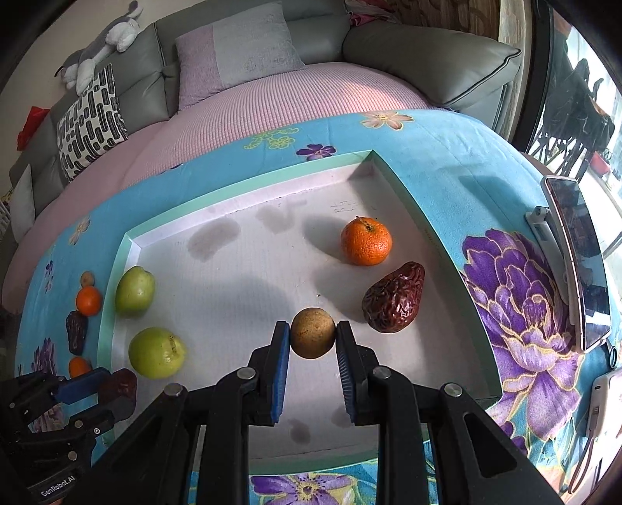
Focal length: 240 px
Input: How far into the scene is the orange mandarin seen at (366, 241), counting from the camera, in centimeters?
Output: Approximately 15.8 cm.
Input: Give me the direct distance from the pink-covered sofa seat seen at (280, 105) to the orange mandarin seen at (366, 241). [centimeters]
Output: They're about 38.1 cm apart.
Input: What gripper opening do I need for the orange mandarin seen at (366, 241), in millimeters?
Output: 37 mm wide.
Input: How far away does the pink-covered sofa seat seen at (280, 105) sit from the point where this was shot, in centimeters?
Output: 38.0 cm.
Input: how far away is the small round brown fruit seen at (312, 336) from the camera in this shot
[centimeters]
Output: The small round brown fruit seen at (312, 336) sits about 11.3 cm away.
